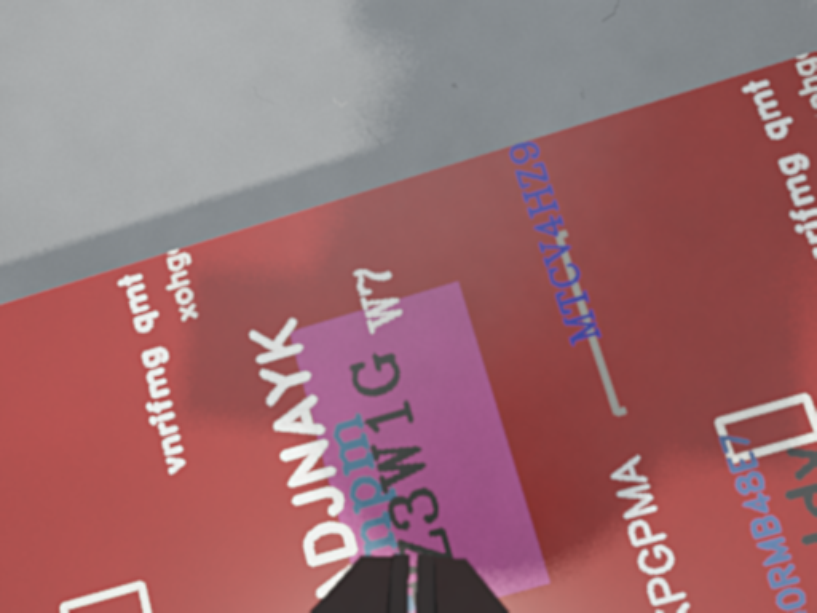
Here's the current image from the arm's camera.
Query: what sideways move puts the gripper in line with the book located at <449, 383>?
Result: Right by 0.006 m.
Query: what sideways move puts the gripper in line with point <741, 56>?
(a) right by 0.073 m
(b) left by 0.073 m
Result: (a)
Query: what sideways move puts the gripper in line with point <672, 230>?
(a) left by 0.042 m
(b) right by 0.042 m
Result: (b)
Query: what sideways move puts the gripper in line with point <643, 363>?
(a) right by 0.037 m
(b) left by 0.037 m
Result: (a)
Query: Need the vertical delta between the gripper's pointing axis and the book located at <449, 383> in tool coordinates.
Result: Up by 0.016 m.
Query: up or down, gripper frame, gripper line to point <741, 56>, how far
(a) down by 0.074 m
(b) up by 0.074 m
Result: (b)
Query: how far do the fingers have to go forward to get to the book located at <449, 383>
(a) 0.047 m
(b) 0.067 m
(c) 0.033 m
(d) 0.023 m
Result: (c)
